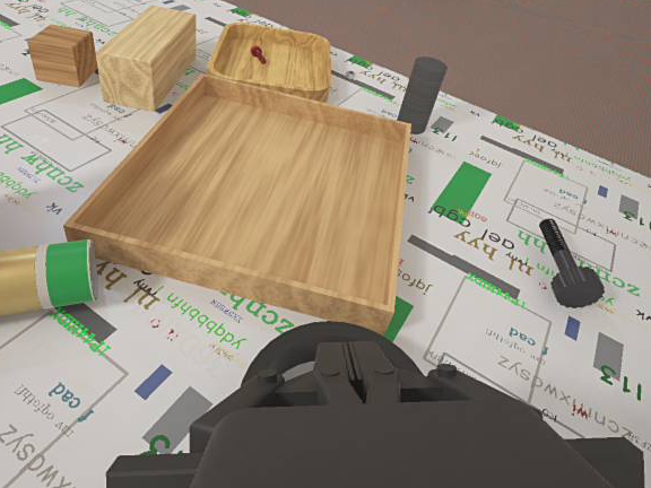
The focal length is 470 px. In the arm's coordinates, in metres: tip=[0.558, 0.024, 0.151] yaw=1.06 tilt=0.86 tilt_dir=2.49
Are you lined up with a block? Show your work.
Block: at (147, 58)
Going straight down, the gripper lands at: (304, 485)
Gap right in the picture ≈ -0.130 m
Gap up in the picture ≈ 0.286 m
Picture right, in the arm's axes = (cos(yaw), sin(yaw)) = (cos(1.06), sin(1.06)) = (0.489, 0.872)
Picture up, in the arm's axes = (-sin(yaw), cos(yaw)) = (-0.872, 0.489)
Move = gap right × picture right + gap up × picture up = -0.130 × (0.489, 0.872) + 0.286 × (-0.872, 0.489) = (-0.313, 0.026) m
Target = tip + move = (0.558, 0.024) + (-0.313, 0.026) = (0.245, 0.050) m
Length of the move = √((-0.313)² + 0.026²) = 0.314 m
Lined up (within 0.02 m)? 0.314 ≥ 0.02, so no
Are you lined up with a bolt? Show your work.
Bolt: at (571, 278)
Going straight down, the gripper lands at: (304, 485)
Gap right in the picture ≈ 0.167 m
Gap up in the picture ≈ 0.109 m
Picture right, in the arm's axes = (cos(yaw), sin(yaw)) = (cos(1.06), sin(1.06)) = (0.489, 0.872)
Picture up, in the arm's axes = (-sin(yaw), cos(yaw)) = (-0.872, 0.489)
Move = gap right × picture right + gap up × picture up = 0.167 × (0.489, 0.872) + 0.109 × (-0.872, 0.489) = (-0.013, 0.199) m
Target = tip + move = (0.558, 0.024) + (-0.013, 0.199) = (0.545, 0.223) m
Length of the move = √((-0.013)² + 0.199²) = 0.199 m
Lined up (within 0.02 m)? 0.199 ≥ 0.02, so no
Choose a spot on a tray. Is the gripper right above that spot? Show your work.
Tray: at (261, 202)
Going straight down, the gripper lands at: (304, 485)
Gap right in the picture ≈ -0.030 m
Gap up in the picture ≈ 0.176 m
Picture right, in the arm's axes = (cos(yaw), sin(yaw)) = (cos(1.06), sin(1.06)) = (0.489, 0.872)
Picture up, in the arm's axes = (-sin(yaw), cos(yaw)) = (-0.872, 0.489)
Move = gap right × picture right + gap up × picture up = -0.030 × (0.489, 0.872) + 0.176 × (-0.872, 0.489) = (-0.168, 0.060) m
Target = tip + move = (0.558, 0.024) + (-0.168, 0.060) = (0.390, 0.084) m
Length of the move = √((-0.168)² + 0.060²) = 0.178 m
Lined up (within 0.02 m)? 0.178 ≥ 0.02, so no
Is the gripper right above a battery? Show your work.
Battery: at (20, 280)
Going straight down, the gripper lands at: (304, 485)
Gap right in the picture ≈ -0.142 m
Gap up in the picture ≈ 0.077 m
Picture right, in the arm's axes = (cos(yaw), sin(yaw)) = (cos(1.06), sin(1.06)) = (0.489, 0.872)
Picture up, in the arm's axes = (-sin(yaw), cos(yaw)) = (-0.872, 0.489)
Move = gap right × picture right + gap up × picture up = -0.142 × (0.489, 0.872) + 0.077 × (-0.872, 0.489) = (-0.137, -0.086) m
Target = tip + move = (0.558, 0.024) + (-0.137, -0.086) = (0.421, -0.062) m
Length of the move = √((-0.137)² + (-0.086)²) = 0.162 m
Lined up (within 0.02 m)? 0.162 ≥ 0.02, so no
